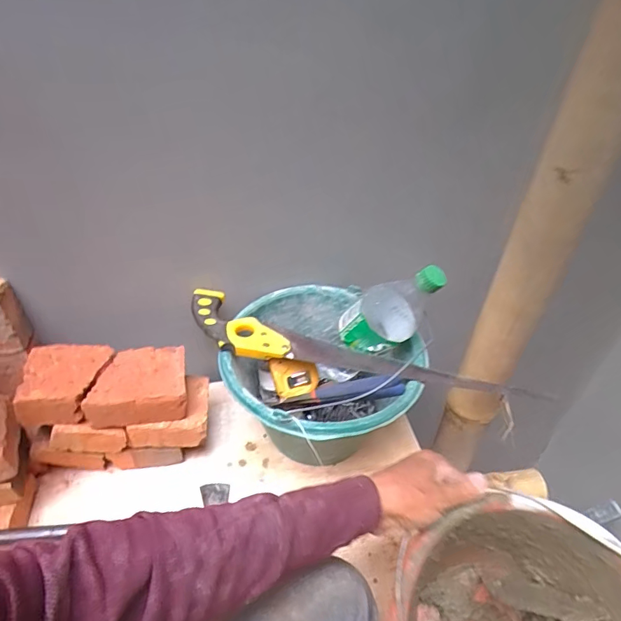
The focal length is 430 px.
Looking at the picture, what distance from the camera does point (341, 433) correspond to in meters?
0.507

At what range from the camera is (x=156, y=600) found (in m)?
0.292

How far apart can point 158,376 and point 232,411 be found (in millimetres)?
178

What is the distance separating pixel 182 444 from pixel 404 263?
1.512ft

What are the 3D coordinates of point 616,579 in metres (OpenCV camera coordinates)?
(0.284, 0.249, 0.402)

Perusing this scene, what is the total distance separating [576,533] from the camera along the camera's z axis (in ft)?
1.367

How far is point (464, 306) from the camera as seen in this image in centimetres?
86.0

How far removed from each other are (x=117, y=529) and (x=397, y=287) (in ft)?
1.279

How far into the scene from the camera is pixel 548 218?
1.452ft

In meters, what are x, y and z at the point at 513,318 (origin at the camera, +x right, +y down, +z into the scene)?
(0.243, 0.010, 0.521)

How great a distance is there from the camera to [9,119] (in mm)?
411

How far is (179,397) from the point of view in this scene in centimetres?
57.7

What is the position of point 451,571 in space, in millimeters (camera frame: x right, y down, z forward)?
(167, 309, 516)

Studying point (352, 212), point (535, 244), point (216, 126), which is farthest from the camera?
point (352, 212)

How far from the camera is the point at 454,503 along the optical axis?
408mm

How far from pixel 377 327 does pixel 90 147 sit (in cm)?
37.7

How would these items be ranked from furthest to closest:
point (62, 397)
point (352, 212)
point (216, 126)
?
1. point (352, 212)
2. point (62, 397)
3. point (216, 126)

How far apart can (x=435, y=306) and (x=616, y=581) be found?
1.722 ft

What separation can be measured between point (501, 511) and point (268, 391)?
346 millimetres

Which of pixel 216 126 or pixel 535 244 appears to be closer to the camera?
pixel 216 126

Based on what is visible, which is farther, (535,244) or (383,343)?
(383,343)

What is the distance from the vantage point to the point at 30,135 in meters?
0.419

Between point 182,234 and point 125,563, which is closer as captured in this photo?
point 125,563
